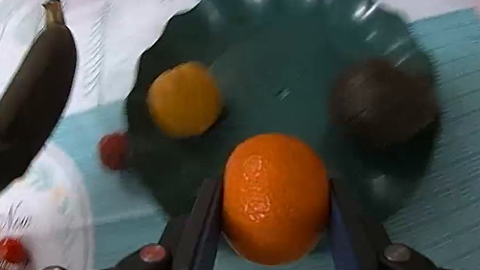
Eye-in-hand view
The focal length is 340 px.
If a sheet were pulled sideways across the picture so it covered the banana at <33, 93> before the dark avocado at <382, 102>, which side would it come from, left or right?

left

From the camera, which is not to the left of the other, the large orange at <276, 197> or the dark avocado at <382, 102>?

the dark avocado

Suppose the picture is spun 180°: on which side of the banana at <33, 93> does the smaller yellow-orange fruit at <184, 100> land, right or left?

left

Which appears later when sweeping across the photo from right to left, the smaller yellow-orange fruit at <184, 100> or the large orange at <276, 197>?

the smaller yellow-orange fruit

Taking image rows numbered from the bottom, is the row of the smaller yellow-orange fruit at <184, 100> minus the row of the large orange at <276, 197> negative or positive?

positive

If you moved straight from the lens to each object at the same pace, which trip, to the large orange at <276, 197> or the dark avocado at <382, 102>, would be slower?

the dark avocado

